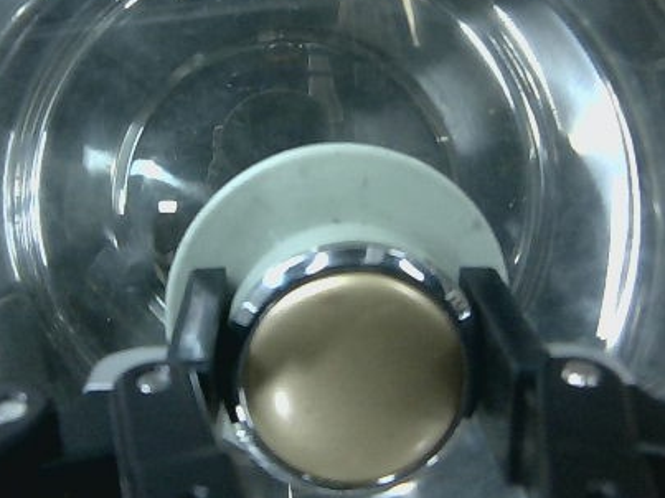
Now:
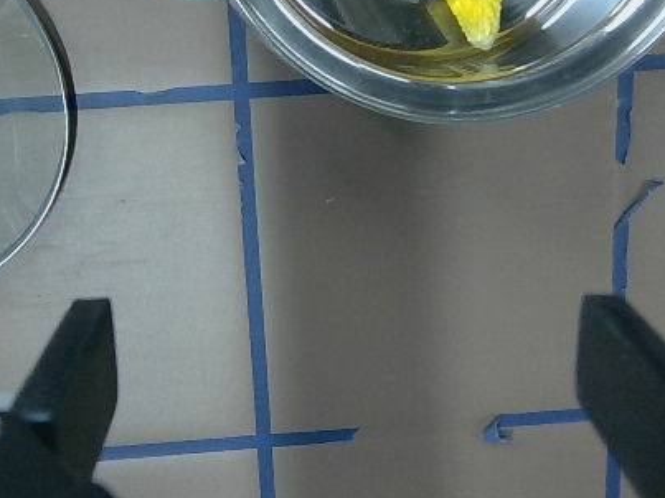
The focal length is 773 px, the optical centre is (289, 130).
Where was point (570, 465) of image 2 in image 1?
out of view
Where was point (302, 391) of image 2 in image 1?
out of view
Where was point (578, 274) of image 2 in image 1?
out of view
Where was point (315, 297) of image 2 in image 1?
out of view
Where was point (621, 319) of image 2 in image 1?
on the gripper
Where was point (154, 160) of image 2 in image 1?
out of view
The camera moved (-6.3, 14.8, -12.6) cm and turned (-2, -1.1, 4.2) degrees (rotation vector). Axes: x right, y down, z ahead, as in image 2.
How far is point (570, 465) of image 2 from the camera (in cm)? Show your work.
Match in image 1: out of view, so can't triangulate
Estimated depth: about 53.3 cm
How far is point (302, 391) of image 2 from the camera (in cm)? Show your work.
Match in image 1: out of view, so can't triangulate
Estimated depth: about 51.4 cm
